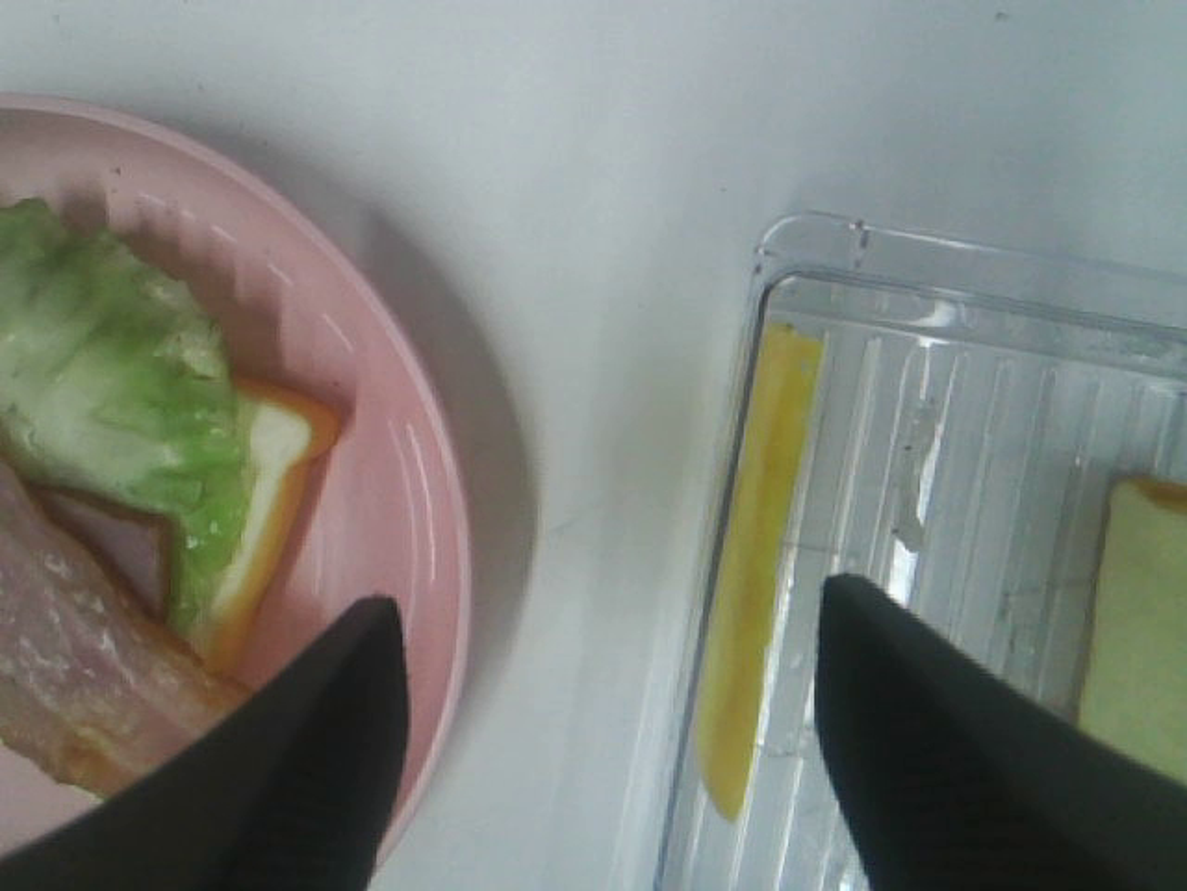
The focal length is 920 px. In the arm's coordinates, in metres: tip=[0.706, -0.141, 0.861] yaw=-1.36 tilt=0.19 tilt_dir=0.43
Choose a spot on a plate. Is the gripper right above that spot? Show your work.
Plate: at (306, 325)
Spot straight below the gripper: (602, 452)
Gap right in the picture ~ -0.073 m
Gap up in the picture ~ 0.032 m
Picture right, in the arm's axes = (cos(yaw), sin(yaw)) = (cos(-1.36), sin(-1.36)) = (0.209, -0.978)
Picture up, in the arm's axes = (-sin(yaw), cos(yaw)) = (0.978, 0.209)
Move = gap right * picture right + gap up * picture up = -0.073 * (0.209, -0.978) + 0.032 * (0.978, 0.209) = (0.016, 0.078) m
New position = tip + move = (0.706, -0.141) + (0.016, 0.078) = (0.722, -0.063) m
Length of the move = sqrt(0.016**2 + 0.078**2) = 0.080 m
Lined up (within 0.02 m)? 0.080 >= 0.02, so no
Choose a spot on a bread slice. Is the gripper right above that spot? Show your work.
Bread slice: at (290, 426)
Spot straight below the gripper: (602, 452)
Gap right in the picture ~ -0.072 m
Gap up in the picture ~ 0.010 m
Picture right, in the arm's axes = (cos(yaw), sin(yaw)) = (cos(-1.36), sin(-1.36)) = (0.209, -0.978)
Picture up, in the arm's axes = (-sin(yaw), cos(yaw)) = (0.978, 0.209)
Move = gap right * picture right + gap up * picture up = -0.072 * (0.209, -0.978) + 0.010 * (0.978, 0.209) = (-0.005, 0.073) m
New position = tip + move = (0.706, -0.141) + (-0.005, 0.073) = (0.701, -0.068) m
Length of the move = sqrt((-0.005)**2 + 0.073**2) = 0.073 m
Lined up (within 0.02 m)? 0.073 >= 0.02, so no
